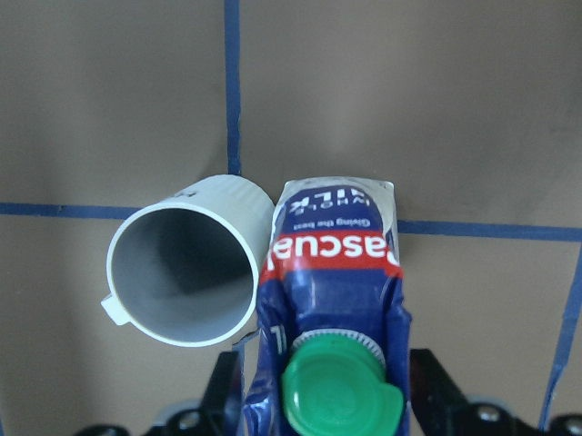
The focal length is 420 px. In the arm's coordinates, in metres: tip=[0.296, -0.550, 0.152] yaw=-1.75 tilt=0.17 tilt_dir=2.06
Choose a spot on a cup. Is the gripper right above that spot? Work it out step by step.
Cup: pixel (186, 256)
Spot straight below the gripper: (336, 253)
Error right in the image ≈ -0.106 m
Error up in the image ≈ 0.001 m
Image right, in the arm's axes = (cos(yaw), sin(yaw)) = (cos(-1.75), sin(-1.75)) = (-0.178, -0.984)
Image up, in the arm's axes = (-sin(yaw), cos(yaw)) = (0.984, -0.178)
Move = error right * image right + error up * image up = -0.106 * (-0.178, -0.984) + 0.001 * (0.984, -0.178) = (0.020, 0.104) m
Target = tip + move = (0.296, -0.550) + (0.020, 0.104) = (0.316, -0.446) m
Distance to move = sqrt(0.020^2 + 0.104^2) = 0.106 m
Lined up (within 0.02 m)? 0.106 >= 0.02, so no
